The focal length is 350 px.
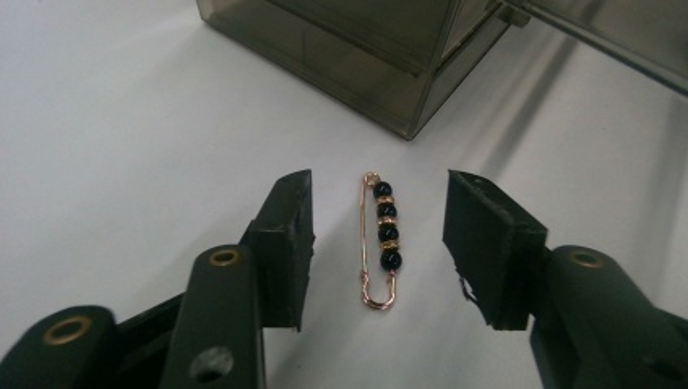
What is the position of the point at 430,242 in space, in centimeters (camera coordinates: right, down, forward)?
(3.3, 1.8, 13.3)

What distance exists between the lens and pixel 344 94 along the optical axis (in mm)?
162

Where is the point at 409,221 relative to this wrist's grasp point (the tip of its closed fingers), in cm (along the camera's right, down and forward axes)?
(1.6, 0.8, 2.5)

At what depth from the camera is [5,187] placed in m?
0.131

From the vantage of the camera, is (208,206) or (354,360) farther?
(208,206)

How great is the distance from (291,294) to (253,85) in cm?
12.6

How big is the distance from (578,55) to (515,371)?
190 millimetres

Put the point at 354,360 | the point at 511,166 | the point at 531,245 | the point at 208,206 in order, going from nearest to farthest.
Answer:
1. the point at 531,245
2. the point at 354,360
3. the point at 208,206
4. the point at 511,166

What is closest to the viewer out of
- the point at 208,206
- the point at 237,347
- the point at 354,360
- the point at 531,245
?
the point at 237,347

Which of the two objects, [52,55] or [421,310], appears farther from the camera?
[52,55]

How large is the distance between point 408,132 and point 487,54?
0.291 feet

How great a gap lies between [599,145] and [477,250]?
0.428ft

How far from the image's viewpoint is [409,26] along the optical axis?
0.397ft

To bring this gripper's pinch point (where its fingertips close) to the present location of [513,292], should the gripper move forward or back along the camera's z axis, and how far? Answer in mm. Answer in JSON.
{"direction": "back", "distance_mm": 39}

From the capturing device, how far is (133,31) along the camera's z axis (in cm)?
18.4

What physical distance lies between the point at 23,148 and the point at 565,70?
0.267 m

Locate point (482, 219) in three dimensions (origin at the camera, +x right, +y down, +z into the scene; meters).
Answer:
(0.032, 0.006, 0.080)

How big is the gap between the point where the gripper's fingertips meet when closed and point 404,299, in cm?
3.7

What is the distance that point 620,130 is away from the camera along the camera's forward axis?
6.90 inches

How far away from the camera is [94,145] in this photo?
0.474 feet

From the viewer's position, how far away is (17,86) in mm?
158

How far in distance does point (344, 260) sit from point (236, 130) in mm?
76

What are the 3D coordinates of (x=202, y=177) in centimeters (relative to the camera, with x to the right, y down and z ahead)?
(-5.7, -0.7, 14.0)

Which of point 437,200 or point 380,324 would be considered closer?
point 380,324

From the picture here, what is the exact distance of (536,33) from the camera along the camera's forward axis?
8.54 inches

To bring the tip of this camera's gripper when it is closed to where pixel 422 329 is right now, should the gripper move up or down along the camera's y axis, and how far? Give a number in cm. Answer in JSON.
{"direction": "down", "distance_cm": 4.2}

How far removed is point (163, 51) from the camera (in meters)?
0.178
